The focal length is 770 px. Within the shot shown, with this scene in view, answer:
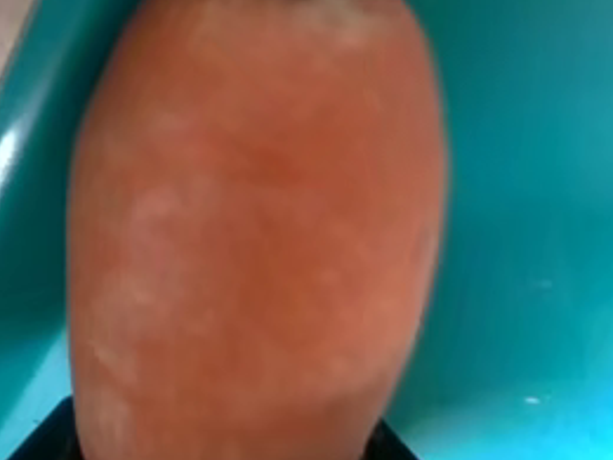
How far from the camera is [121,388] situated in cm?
6.9

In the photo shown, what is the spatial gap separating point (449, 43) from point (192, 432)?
0.044m

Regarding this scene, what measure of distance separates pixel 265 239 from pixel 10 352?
50 millimetres

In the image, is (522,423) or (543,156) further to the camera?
(522,423)

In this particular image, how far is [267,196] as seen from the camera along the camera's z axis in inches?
2.42

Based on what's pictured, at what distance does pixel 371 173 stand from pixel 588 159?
3.1cm

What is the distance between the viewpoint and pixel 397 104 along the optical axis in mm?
66

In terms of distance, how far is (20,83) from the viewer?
0.255 feet

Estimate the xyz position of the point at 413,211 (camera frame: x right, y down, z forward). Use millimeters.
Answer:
(9, -2, 68)

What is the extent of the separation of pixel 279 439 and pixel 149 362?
14mm

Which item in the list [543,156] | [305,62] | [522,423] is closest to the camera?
[305,62]

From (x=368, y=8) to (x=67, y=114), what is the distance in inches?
1.34

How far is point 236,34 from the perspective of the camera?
0.061m

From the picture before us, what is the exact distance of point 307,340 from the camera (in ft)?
0.216

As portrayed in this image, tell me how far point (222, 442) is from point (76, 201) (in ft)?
0.082

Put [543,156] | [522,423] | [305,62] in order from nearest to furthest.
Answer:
[305,62], [543,156], [522,423]

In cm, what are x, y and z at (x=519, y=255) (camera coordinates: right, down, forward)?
(2.4, 0.3, 9.0)

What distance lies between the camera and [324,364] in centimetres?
6.7

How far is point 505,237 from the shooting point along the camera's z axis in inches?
3.49

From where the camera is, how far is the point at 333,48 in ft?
0.205

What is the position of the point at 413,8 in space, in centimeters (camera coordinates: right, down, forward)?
(1.0, -2.1, 7.4)

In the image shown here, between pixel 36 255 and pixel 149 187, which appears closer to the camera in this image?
pixel 149 187

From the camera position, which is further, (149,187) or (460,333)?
(460,333)
